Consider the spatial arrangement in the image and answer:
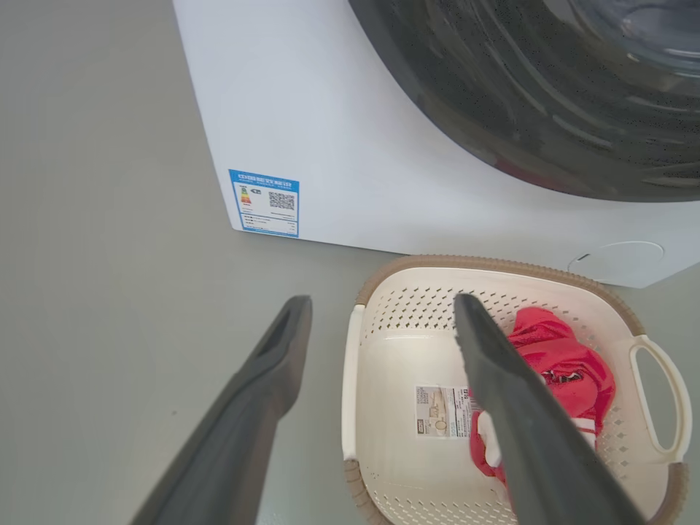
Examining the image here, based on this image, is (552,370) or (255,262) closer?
(552,370)

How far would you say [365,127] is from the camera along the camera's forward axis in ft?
0.897

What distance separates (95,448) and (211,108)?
33.6cm

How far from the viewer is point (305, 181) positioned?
345 millimetres

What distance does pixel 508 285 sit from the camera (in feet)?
1.150

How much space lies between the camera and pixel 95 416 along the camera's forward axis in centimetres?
36.7

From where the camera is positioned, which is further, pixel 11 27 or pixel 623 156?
pixel 11 27

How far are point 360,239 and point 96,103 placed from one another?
44.7cm

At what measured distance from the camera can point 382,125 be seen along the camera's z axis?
0.885 ft

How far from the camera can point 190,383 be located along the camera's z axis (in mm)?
390

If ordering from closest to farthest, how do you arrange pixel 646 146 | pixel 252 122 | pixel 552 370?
pixel 646 146, pixel 252 122, pixel 552 370

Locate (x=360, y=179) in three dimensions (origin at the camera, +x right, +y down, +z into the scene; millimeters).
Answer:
(10, -79, 331)

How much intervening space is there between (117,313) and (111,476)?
0.162m

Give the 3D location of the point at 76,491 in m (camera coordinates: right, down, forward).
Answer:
(-0.251, 0.210, 0.339)

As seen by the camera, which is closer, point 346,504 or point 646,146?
point 646,146

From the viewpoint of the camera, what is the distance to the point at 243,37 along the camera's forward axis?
22.0 cm

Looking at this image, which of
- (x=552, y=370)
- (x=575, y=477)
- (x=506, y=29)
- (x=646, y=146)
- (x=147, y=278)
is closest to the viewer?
(x=575, y=477)

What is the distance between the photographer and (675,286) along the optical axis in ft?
1.721

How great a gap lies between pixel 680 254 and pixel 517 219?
0.772ft

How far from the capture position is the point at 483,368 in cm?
7.4

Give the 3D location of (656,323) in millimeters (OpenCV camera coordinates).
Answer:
(471, 95, 489)

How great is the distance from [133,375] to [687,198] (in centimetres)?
54.0

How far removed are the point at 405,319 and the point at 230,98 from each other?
0.905 feet
